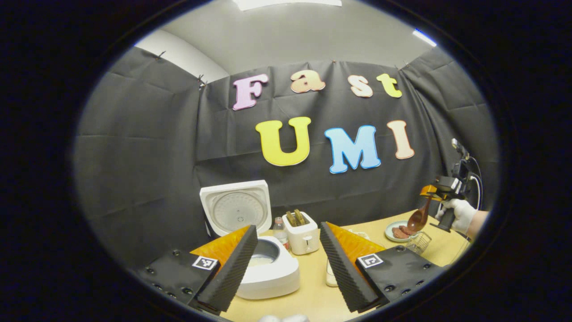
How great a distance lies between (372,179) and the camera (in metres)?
0.830

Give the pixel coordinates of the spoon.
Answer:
[418, 218]

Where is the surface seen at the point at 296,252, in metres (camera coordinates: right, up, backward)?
(0.049, -0.488, -0.557)

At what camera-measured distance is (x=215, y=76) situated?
1824mm

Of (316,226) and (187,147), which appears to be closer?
(316,226)

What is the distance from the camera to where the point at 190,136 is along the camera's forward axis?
899 mm

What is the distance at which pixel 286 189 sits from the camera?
2.991 feet

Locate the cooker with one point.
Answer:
(268, 268)

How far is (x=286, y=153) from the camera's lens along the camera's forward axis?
914 mm

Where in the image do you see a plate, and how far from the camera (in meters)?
(389, 227), 0.558 meters

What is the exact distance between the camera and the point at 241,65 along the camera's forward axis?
6.609 feet

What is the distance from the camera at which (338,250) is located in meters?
0.084

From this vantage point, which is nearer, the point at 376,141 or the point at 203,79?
the point at 376,141

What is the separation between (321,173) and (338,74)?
87.4 centimetres

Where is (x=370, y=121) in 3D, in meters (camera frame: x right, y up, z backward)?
(0.594, 0.322, -0.842)

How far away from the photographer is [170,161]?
704 millimetres

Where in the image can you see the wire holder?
(418,243)

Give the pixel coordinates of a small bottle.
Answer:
(280,228)

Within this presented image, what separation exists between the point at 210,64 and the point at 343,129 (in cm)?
252.3

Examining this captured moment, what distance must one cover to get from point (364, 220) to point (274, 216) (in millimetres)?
655

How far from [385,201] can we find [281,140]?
2.915 ft

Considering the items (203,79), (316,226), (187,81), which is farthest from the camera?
(203,79)

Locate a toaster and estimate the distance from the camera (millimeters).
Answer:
(302, 237), 544 millimeters
